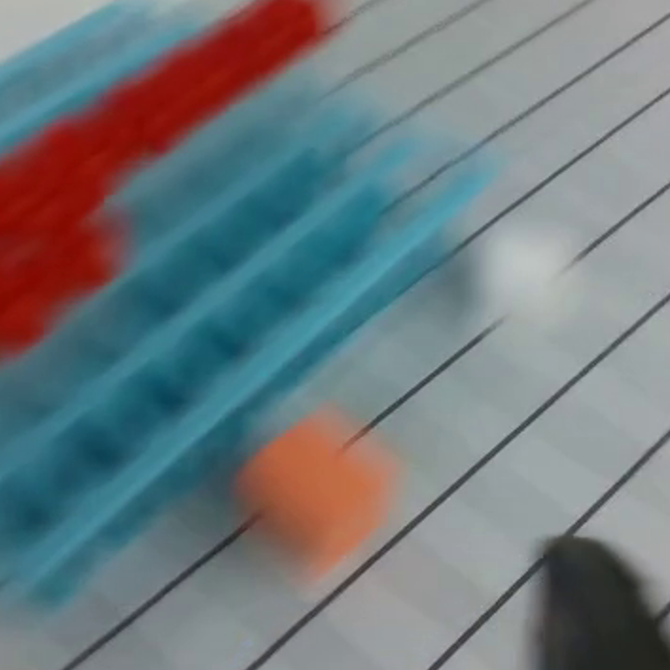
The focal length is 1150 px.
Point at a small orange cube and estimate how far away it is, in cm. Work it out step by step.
Position in the image: (317, 487)
Opposite edges: (275, 441), (368, 533)
Size in the image = √((368 − 275)² + (533 − 441)²) = 131 px
True size ≈ 4.4 cm
Distance = focal length × true size ÷ size in the image = 1150 × 4.4 ÷ 131 = 38.6 cm
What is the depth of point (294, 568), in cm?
39.5
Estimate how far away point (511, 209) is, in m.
0.529
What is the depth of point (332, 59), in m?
0.614
